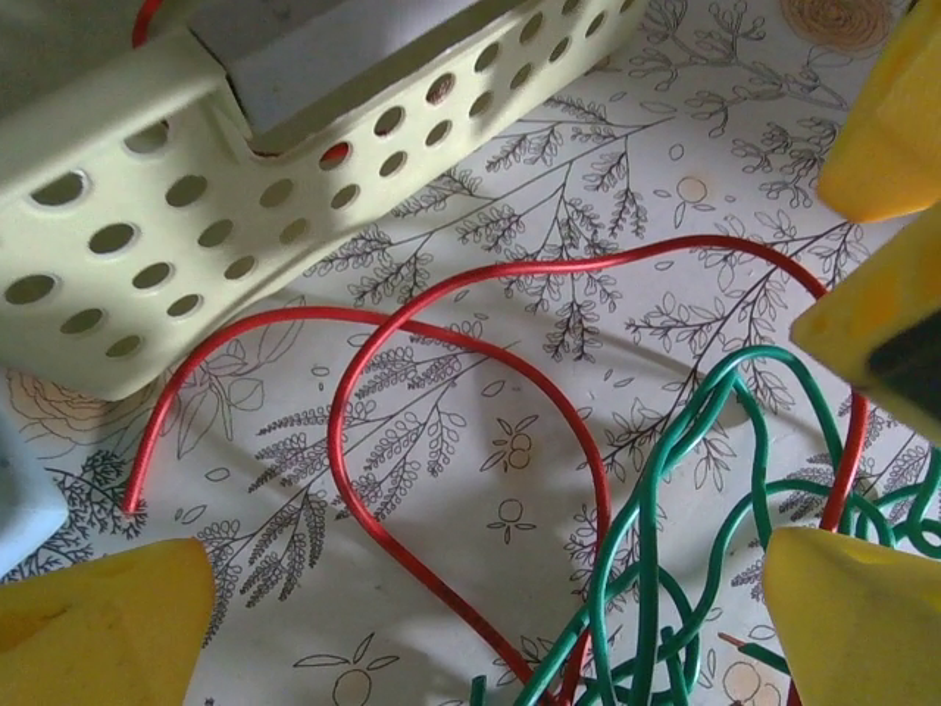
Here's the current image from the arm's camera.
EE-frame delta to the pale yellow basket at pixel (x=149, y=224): left 5.9 centimeters / up 4.9 centimeters / forward 2.9 centimeters
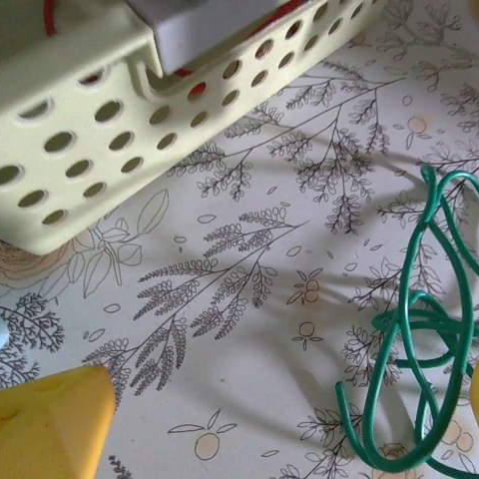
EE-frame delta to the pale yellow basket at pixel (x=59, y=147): left 6.0 centimeters / up 5.0 centimeters / forward 3.1 centimeters
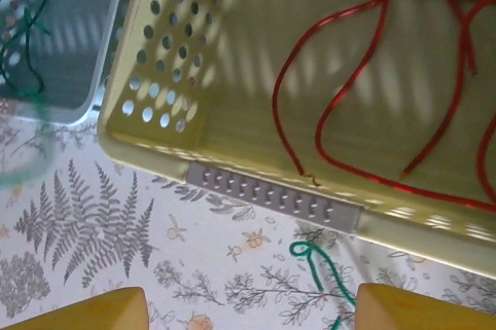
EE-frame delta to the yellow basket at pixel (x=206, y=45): left 2.8 centimeters / up 2.1 centimeters / forward 21.3 centimeters
